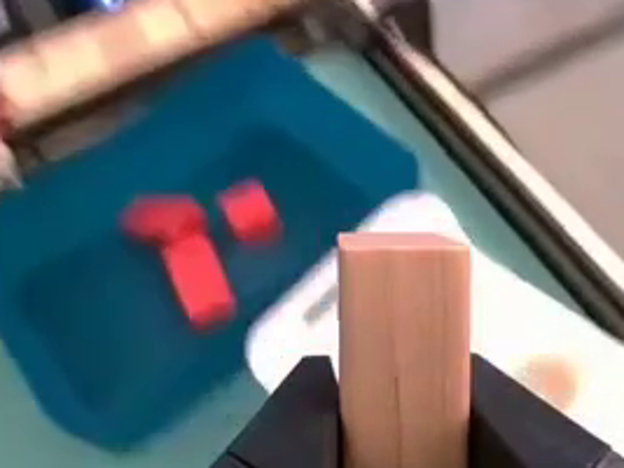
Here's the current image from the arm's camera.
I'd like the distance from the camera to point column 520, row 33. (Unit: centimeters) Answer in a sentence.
The range from the camera to point column 520, row 33 is 180.5 cm.
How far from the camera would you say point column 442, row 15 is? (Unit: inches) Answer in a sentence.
Relative to the camera, point column 442, row 15 sits at a depth of 74.5 in.
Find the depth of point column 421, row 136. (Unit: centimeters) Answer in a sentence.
The estimated depth of point column 421, row 136 from the camera is 55.2 cm.
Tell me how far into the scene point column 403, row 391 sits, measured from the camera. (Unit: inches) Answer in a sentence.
Relative to the camera, point column 403, row 391 sits at a depth of 3.3 in.
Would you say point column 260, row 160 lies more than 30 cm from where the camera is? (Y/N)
Y.
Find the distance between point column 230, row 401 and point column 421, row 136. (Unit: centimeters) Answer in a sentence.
A string stretched from point column 230, row 401 to point column 421, row 136 would measure 23.3 cm.
